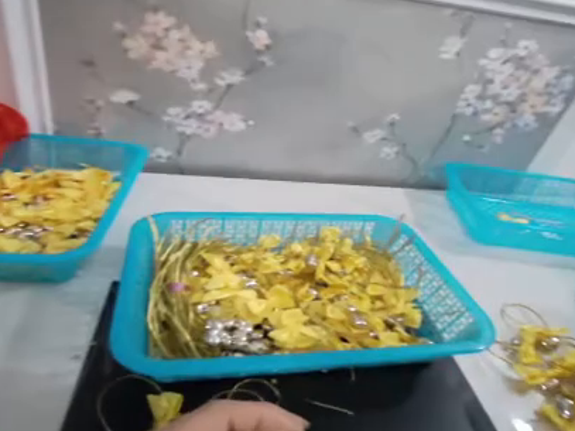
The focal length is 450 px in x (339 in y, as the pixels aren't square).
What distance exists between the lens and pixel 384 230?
48.6 cm

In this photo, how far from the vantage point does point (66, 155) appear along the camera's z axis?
58.4 cm

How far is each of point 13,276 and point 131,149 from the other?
0.818 ft

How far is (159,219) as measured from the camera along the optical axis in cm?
43.5

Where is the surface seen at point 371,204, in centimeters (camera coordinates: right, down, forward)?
(11.4, -2.0, 60.9)

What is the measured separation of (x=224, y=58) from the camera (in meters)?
0.52

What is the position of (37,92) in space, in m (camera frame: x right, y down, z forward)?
(-0.303, -0.196, 0.525)

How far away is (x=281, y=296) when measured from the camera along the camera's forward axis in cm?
40.1

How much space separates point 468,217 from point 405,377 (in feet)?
1.04

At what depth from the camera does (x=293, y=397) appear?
0.39 metres

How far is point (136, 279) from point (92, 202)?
0.639ft

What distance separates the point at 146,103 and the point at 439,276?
43.3 centimetres

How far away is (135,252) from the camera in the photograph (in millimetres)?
386

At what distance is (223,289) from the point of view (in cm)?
40.8

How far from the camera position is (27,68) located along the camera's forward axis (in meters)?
0.50

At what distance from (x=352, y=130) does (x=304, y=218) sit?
23.3 centimetres

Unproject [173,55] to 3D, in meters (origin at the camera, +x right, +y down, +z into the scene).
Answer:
(-0.136, -0.253, 0.511)

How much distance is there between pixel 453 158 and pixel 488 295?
0.941 feet
